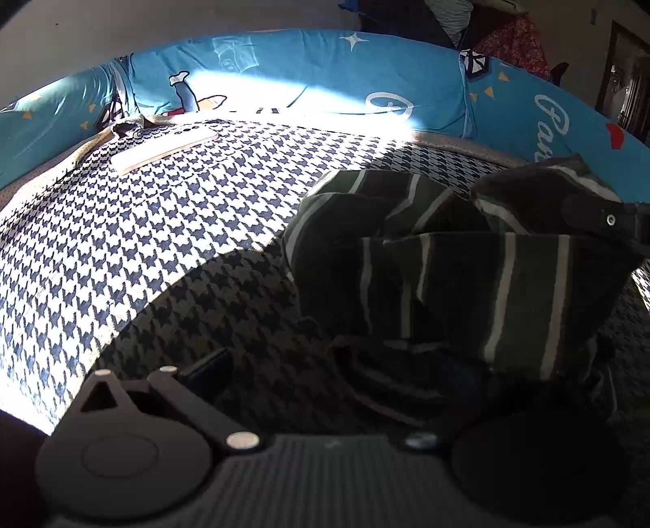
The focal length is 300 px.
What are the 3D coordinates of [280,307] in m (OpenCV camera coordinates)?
(-0.034, 0.018, 0.199)

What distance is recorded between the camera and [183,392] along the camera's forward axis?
0.077 meters

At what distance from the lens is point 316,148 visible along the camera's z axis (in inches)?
14.73

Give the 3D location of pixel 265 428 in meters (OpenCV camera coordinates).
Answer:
(-0.035, 0.077, 0.141)

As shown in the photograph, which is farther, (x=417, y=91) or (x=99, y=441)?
(x=417, y=91)

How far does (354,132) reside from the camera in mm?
428

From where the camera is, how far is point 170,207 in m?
0.271

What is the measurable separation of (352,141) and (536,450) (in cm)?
42.1

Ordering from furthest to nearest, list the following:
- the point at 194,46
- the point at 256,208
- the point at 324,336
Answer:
1. the point at 194,46
2. the point at 256,208
3. the point at 324,336

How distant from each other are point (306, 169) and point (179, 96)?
0.374 metres

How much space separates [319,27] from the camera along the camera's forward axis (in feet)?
3.286

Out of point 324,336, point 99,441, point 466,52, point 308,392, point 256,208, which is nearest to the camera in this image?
point 99,441

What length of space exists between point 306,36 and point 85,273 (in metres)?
0.476

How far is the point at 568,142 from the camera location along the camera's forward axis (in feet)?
1.222

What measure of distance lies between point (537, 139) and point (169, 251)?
1.831ft

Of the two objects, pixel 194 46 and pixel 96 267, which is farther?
pixel 194 46

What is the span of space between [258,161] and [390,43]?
1.006ft

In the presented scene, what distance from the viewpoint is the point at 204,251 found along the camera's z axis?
23.1cm

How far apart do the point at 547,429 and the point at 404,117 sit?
48.3cm

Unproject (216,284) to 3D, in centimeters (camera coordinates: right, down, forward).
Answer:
(-8.3, 0.3, 20.7)

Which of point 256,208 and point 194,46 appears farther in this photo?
point 194,46

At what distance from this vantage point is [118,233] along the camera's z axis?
23.7 cm

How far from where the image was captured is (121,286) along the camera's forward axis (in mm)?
194
